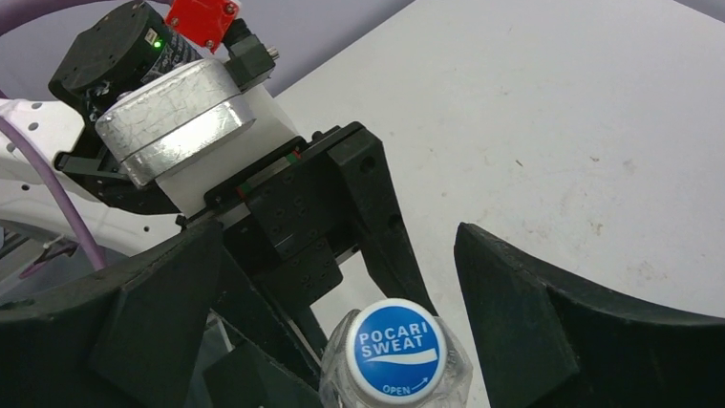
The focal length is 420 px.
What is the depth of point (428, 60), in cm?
70.9
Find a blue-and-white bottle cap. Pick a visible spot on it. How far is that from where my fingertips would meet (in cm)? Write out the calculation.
Where the fingertips would meet: pixel (337, 229), depth ≈ 14.9 cm
Blue-and-white bottle cap: pixel (394, 340), depth ≈ 11.7 cm
Ahead = object depth − fingertip depth = 11.7 − 14.9 = -3.2 cm
Right of the fingertips ≈ 1.7 cm
Down from the fingertips ≈ 2.8 cm
Straight-line distance = √(ahead² + right² + down²) = √((-3.2)² + 1.7² + 2.8²) = 4.6 cm
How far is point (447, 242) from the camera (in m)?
0.545
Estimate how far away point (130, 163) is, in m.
0.118
